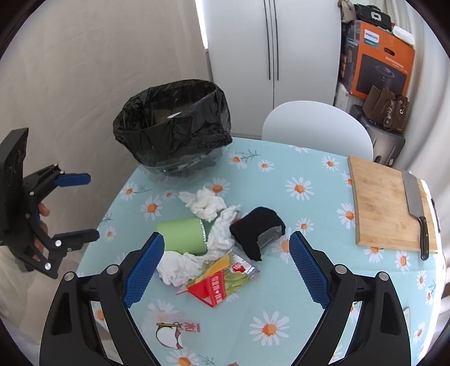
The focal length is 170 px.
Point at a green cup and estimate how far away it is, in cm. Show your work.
Position in the image: (182, 235)
Edges: (179, 219), (183, 253)
Apparent span = sqrt((183 - 179)^2 + (253 - 219)^2) = 34 px
True span: about 5.9 cm
Distance = focal length * true span / apparent span = 170 * 5.9 / 34 = 29.5 cm
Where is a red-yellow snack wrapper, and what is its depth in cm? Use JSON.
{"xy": [221, 280], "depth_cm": 23.0}
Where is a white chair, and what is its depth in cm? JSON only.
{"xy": [315, 127], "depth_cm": 47.7}
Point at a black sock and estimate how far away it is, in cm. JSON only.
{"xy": [257, 227], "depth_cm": 26.7}
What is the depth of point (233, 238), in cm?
29.2
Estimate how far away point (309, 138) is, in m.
0.49
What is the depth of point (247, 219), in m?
0.29
